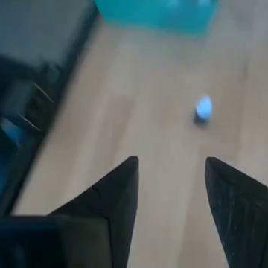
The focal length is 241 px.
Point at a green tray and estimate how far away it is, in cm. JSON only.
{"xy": [158, 16], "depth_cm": 33.8}
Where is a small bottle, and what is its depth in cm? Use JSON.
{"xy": [202, 109], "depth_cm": 27.6}
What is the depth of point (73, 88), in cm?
33.2
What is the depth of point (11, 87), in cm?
27.6
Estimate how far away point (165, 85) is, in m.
0.325
